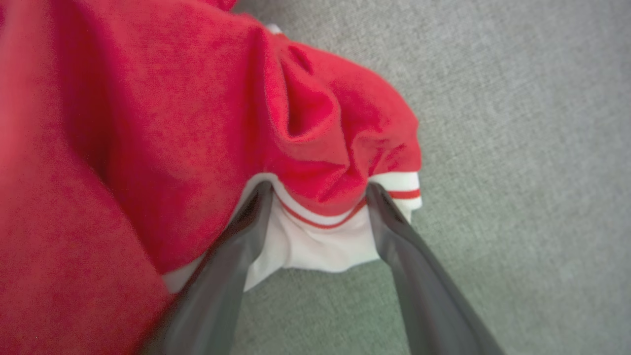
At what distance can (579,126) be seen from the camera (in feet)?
0.313
